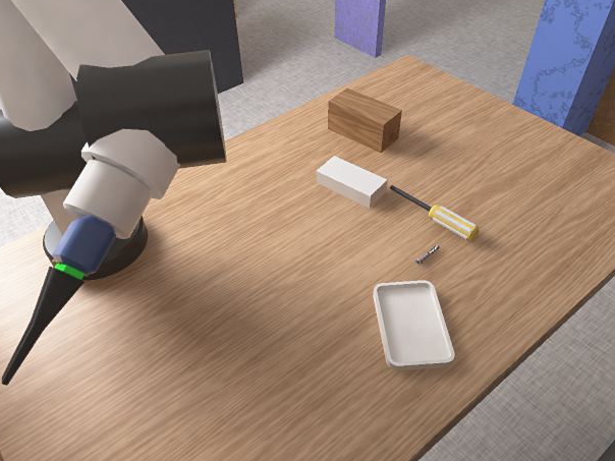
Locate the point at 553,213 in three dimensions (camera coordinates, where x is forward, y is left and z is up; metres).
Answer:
(0.764, -0.363, 0.025)

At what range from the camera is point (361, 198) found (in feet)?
2.549

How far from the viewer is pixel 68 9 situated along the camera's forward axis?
0.448 m

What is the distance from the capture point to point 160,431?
54.3cm

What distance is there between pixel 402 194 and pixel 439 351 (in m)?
0.264

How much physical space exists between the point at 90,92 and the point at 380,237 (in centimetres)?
43.9

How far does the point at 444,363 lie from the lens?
0.585 m

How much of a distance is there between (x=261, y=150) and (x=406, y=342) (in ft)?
1.434

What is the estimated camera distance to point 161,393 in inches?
22.63

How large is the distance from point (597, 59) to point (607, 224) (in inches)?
44.17

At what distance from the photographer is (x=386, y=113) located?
855 millimetres

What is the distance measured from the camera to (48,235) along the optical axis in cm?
70.6

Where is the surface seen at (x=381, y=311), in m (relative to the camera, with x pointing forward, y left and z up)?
(0.643, -0.093, -0.103)

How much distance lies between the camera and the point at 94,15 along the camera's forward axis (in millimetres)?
450

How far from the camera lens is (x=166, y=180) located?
46.6 cm

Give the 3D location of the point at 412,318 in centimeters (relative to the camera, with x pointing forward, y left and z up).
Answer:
(63.6, -13.1, -10.9)
